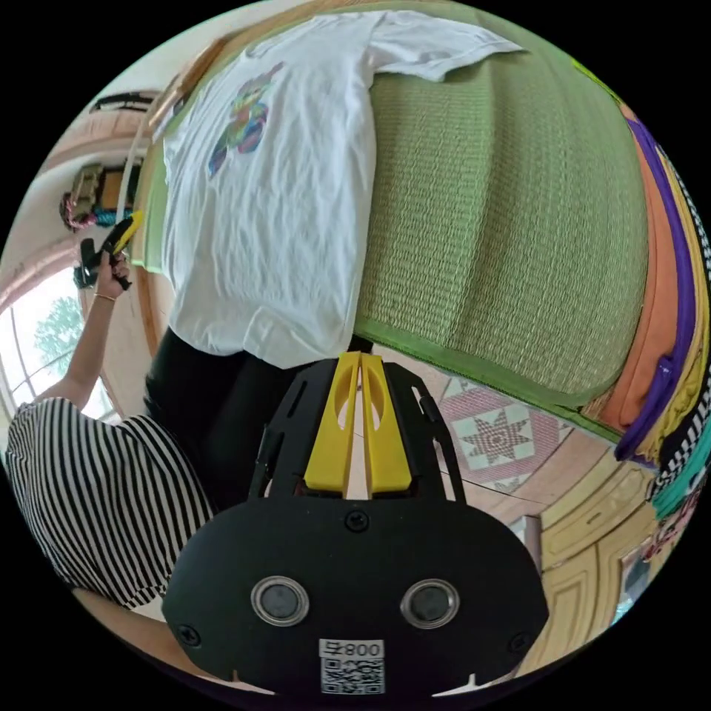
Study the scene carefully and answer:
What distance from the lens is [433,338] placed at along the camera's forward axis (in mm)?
180

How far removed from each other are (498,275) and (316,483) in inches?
7.58

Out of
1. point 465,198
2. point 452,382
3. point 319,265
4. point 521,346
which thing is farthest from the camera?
point 452,382

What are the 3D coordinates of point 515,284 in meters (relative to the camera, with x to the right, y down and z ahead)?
(0.134, -0.066, 0.142)

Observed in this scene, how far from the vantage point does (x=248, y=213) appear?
211 millimetres

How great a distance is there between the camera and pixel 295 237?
0.655ft

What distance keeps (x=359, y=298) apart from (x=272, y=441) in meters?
0.16

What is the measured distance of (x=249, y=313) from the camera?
0.840ft

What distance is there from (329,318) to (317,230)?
0.09 meters

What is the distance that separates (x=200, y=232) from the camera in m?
0.24

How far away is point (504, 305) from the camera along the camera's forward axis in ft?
0.50

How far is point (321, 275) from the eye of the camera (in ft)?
0.66

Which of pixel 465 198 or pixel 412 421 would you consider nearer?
pixel 412 421

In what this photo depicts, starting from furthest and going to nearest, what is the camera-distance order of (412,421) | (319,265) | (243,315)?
(243,315), (319,265), (412,421)

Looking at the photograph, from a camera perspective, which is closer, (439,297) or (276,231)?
(439,297)

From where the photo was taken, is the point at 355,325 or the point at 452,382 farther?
the point at 452,382

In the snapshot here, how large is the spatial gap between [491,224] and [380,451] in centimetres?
18.3

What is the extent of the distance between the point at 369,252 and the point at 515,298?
0.14 m

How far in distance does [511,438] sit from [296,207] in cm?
108.2

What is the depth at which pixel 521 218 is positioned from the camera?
4.66 inches

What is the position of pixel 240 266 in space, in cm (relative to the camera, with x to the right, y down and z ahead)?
(-16.0, -12.9, 24.0)

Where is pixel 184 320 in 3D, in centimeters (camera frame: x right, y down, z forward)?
(-28.3, -6.7, 26.6)

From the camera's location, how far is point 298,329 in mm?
234
